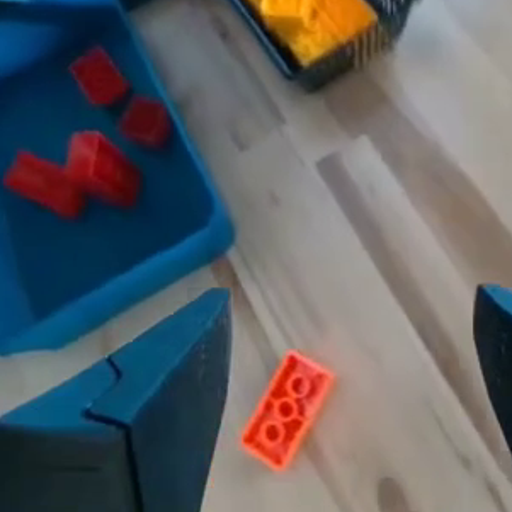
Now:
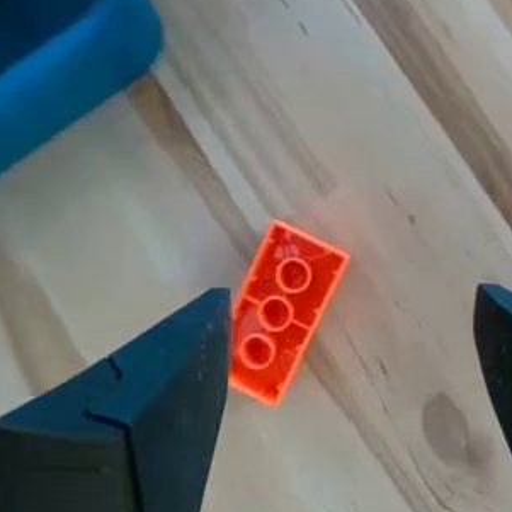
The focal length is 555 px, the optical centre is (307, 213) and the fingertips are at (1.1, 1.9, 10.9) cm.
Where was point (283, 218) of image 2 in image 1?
[296, 350]
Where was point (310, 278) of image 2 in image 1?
[309, 388]
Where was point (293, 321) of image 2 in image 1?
[296, 416]
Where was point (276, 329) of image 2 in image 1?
[285, 419]
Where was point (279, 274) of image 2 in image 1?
[290, 385]
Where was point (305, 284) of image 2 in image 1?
[305, 392]
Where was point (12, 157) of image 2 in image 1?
[137, 299]
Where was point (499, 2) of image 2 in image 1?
[434, 228]
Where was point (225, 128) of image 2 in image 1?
[266, 292]
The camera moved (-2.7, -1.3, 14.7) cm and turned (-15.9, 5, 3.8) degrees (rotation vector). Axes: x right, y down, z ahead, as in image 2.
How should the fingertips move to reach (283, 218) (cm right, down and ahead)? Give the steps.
In image 1: (296, 350)
Lens distortion: small
Corrected for the turn = (296, 350) rotated by (15.9, -5, -3.8) degrees = (252, 196)
Parallax in x = 252 − 283 = -31 px
Pixels from centre = 252 − 307 = -55 px
Depth = (focal length × move right − pixels from centre × move ahead) / parallax = (555 × (-2.7) − (-55) × 14.7) / (-31) = (-1498.5 − (-808.5)) / (-31) = -690 / (-31) = 22.3 cm
Right of the camera = (x − centre x) × depth / focal length = (283 − 307) × 22.3 / 555 = -1.0 cm
Down from the camera = (y − centre y) × depth / focal length = (218 − 213) × 22.3 / 555 = 0.2 cm
From the fingertips = (right, down, depth) − fingertips = (-1.0, 0.2, 22.3) − (1.1, 1.9, 10.9) = (-2.1, -1.7, 11.4) cm
Would the fingertips close on that exact spot? no
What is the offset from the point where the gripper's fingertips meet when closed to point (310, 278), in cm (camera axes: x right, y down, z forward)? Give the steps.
In image 1: (309, 388)
Lens distortion: small
Corrected for the turn = (309, 388) rotated by (15.9, -5, -3.8) degrees = (267, 230)
Parallax in y = 230 − 278 = -48 px
Pixels from centre = 230 − 213 = 17 px
Depth = (focal length × move down − pixels from centre × move ahead) / parallax = (555 × (-1.3) − 17 × 14.7) / (-48) = (-721.5 − 249.9) / (-48) = -971.4 / (-48) = 20.2 cm
Right of the camera = (x − centre x) × depth / focal length = (310 − 307) × 20.2 / 555 = 0.1 cm
Down from the camera = (y − centre y) × depth / focal length = (278 − 213) × 20.2 / 555 = 2.4 cm
From the fingertips = (right, down, depth) − fingertips = (0.1, 2.4, 20.2) − (1.1, 1.9, 10.9) = (-1.0, 0.5, 9.3) cm
Would the fingertips close on that exact spot? no
